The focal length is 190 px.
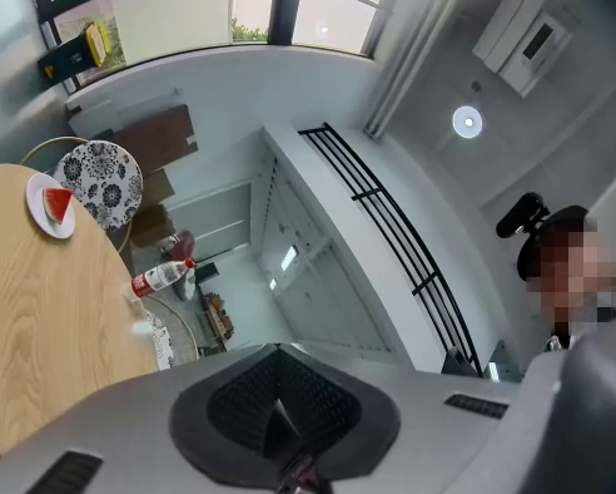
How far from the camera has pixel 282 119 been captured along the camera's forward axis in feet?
8.525

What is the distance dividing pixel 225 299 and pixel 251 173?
3.700 metres

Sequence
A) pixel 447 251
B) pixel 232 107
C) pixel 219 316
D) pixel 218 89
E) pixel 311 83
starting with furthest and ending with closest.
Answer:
pixel 219 316, pixel 447 251, pixel 311 83, pixel 232 107, pixel 218 89

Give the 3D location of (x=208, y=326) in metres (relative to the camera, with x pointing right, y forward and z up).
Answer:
(-2.696, 4.514, -2.219)

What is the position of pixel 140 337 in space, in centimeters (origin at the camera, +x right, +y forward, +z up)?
(-43.3, 35.2, -24.4)

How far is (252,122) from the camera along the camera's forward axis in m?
2.348

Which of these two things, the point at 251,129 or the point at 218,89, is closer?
the point at 218,89

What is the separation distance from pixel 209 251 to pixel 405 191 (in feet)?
15.603

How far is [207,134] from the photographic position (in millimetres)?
2094

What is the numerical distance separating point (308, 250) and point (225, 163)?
1.987 m

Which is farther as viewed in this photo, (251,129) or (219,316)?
(219,316)

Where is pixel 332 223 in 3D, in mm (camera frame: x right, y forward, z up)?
(279, 2155, 263)

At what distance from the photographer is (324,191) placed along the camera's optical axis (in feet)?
7.519

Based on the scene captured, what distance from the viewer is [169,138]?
163.5 cm

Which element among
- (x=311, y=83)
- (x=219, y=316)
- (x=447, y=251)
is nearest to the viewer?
(x=311, y=83)

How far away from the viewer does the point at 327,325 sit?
12.106 ft

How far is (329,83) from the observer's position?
242.8 centimetres

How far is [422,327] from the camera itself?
194.4 cm

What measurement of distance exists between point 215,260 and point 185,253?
6.002 ft

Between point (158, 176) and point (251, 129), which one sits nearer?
point (158, 176)

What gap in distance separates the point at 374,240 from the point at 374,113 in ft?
9.144

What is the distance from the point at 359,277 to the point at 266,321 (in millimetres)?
4003

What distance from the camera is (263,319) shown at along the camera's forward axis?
203.54 inches
